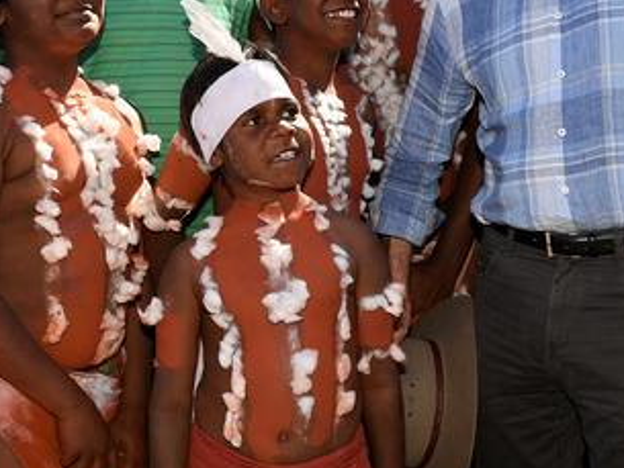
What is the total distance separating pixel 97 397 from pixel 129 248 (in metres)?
0.35

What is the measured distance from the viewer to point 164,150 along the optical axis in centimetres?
321

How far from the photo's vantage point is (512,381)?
115 inches

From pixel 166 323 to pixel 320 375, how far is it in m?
0.37

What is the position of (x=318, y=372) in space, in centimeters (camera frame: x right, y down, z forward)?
(2, 32, 279)

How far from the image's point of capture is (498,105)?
2.78m

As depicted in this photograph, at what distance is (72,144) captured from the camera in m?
2.73

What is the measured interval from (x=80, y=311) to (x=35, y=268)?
5.7 inches

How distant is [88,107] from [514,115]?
99 centimetres

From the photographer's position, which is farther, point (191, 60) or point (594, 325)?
point (191, 60)

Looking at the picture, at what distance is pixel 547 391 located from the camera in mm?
2901

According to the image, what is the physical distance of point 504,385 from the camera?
2929 millimetres

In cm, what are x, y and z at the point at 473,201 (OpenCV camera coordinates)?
(41, -8, 300)

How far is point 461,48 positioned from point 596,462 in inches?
40.4

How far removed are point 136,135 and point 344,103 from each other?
0.63 meters

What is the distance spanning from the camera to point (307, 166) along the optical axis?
113 inches

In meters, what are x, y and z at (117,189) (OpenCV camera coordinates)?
(-0.45, -0.11, 2.82)

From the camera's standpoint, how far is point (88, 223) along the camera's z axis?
2745 mm

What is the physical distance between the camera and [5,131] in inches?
103
